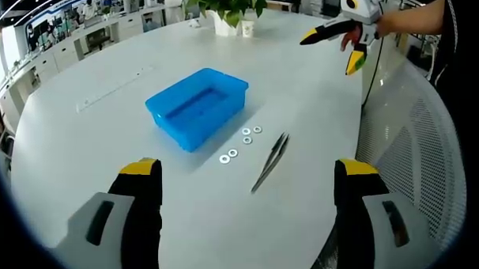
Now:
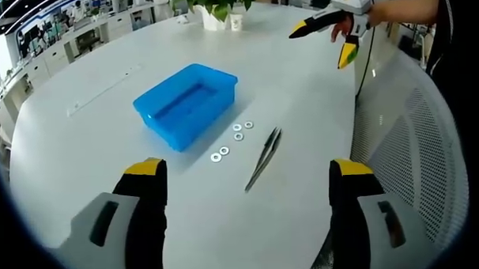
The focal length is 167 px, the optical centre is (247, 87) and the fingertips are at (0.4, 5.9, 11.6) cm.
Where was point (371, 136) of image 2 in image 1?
[375, 145]
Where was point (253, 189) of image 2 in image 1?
[259, 190]
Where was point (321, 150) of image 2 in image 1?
[326, 156]
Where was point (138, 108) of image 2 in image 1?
[150, 108]
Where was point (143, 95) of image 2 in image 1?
[155, 95]
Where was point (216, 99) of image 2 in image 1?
[226, 103]
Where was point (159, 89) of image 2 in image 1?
[171, 91]
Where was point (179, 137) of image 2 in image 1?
[189, 138]
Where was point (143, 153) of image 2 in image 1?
[153, 152]
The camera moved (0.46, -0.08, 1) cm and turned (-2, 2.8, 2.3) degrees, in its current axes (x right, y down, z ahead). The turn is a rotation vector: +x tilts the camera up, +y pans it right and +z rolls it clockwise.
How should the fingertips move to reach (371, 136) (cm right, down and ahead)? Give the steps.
Same point in image 1: (375, 145)
Lens distortion: too large to triangulate
Depth ~ 24.5 cm
Right of the camera ~ 23.7 cm
Down from the camera ~ 9.4 cm
From the fingertips = (right, down, depth) - fingertips = (23.7, 9.4, 24.5) - (0.4, 5.9, 11.6) = (23.3, 3.5, 12.9) cm
Between the fingers? no
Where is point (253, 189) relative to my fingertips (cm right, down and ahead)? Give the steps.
Same point in image 1: (259, 190)
Lens distortion: too large to triangulate
Depth ~ 18.8 cm
Right of the camera ~ 0.7 cm
Down from the camera ~ 13.3 cm
From the fingertips = (right, down, depth) - fingertips = (0.7, 13.3, 18.8) - (0.4, 5.9, 11.6) = (0.3, 7.4, 7.2) cm
Between the fingers? no
